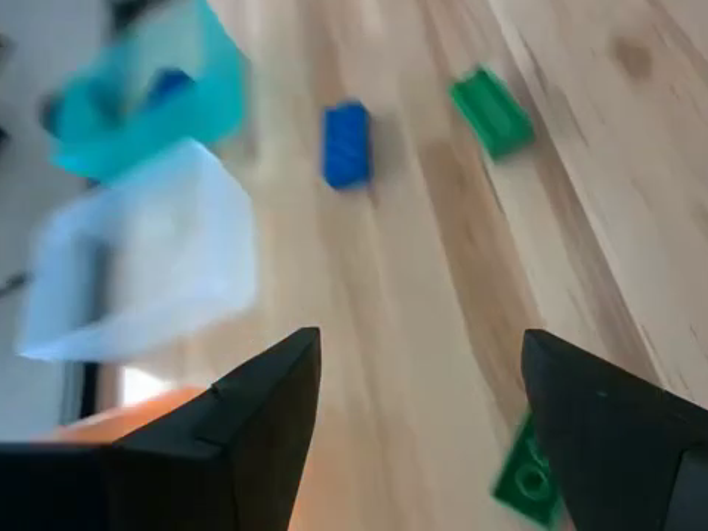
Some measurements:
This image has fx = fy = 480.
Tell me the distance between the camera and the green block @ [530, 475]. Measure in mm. Around 231 mm.
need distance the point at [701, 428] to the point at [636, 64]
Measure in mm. Around 299 mm.
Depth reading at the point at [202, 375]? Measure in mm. Around 365 mm.
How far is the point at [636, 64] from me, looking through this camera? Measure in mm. Around 286 mm.
